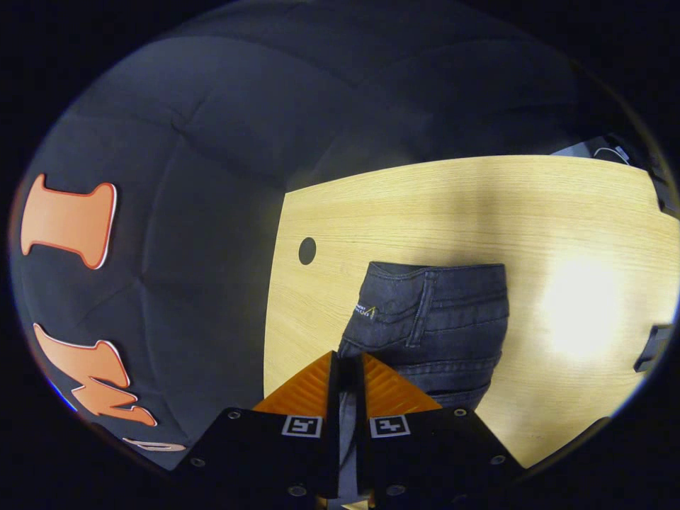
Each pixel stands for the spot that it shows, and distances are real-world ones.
The estimated distance from the spot at pixel (437, 412) to the spot at pixel (227, 356) is 553 millimeters.
The distance between the camera and the spot at pixel (234, 220) comes out to 459 millimeters.
The extra depth of the spot at pixel (227, 356) over the spot at pixel (437, 412) is 399 millimeters.
The scene depth at the spot at pixel (405, 401) is 77 millimeters.
The spot at pixel (488, 240) sits 210 millimeters from the camera.
The z-distance from the camera to the spot at pixel (346, 142) is 572 millimeters.
Along the camera's viewing axis, the spot at pixel (329, 149) is 579 millimeters out.
